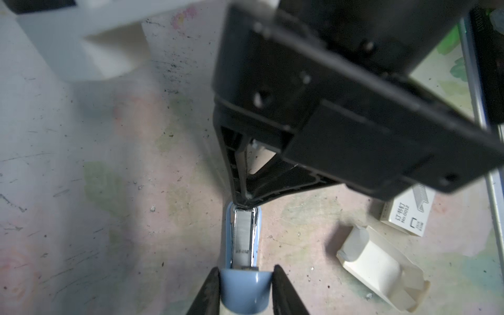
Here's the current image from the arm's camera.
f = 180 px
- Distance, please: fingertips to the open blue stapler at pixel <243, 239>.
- Approximately 44 millimetres
